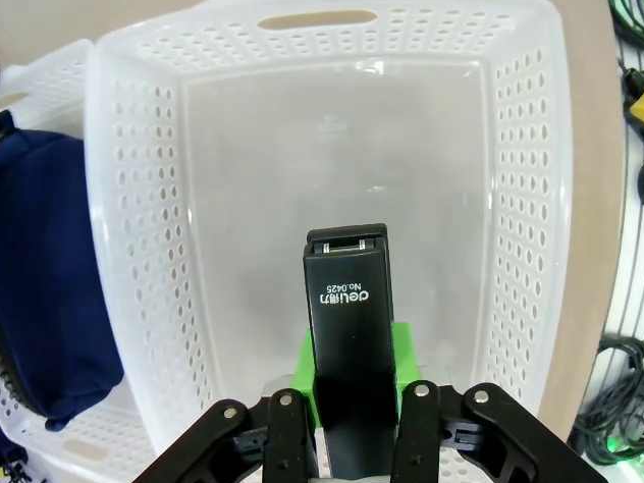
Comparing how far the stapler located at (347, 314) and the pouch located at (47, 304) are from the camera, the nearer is the stapler.
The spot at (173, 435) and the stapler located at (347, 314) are 16.1cm apart.
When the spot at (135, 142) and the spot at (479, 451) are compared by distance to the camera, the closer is the spot at (479, 451).
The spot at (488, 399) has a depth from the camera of 9.3cm.
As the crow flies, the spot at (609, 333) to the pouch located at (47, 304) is 56.9cm.
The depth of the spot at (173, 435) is 19.6cm.
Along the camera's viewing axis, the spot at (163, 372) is 19.4cm out.
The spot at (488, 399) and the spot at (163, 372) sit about 17.7cm from each other.
